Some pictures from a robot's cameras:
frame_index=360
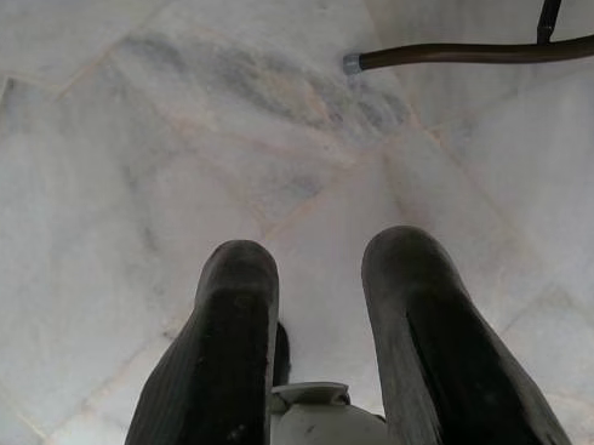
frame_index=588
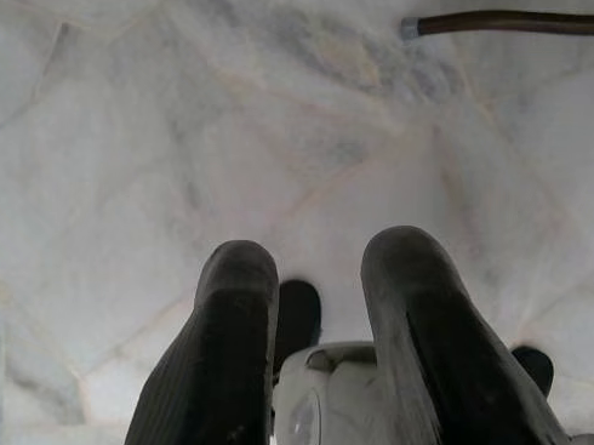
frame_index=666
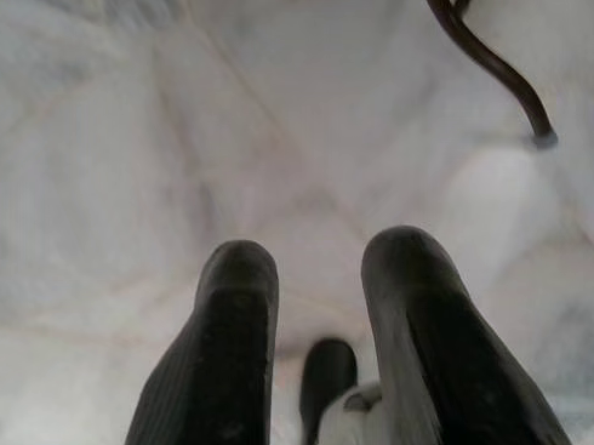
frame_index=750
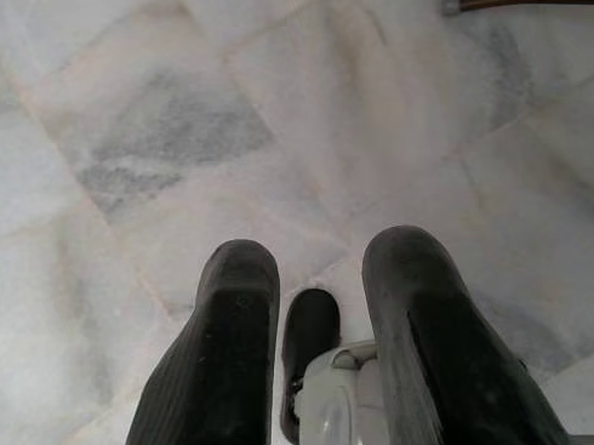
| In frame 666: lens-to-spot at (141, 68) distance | 0.683 meters |
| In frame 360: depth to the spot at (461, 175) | 0.685 meters |
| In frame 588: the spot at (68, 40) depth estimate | 0.633 meters |
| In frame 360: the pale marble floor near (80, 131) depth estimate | 0.635 meters |
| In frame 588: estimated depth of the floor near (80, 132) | 0.630 meters |
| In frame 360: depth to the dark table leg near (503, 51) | 0.571 meters |
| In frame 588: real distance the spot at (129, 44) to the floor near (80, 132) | 0.130 meters |
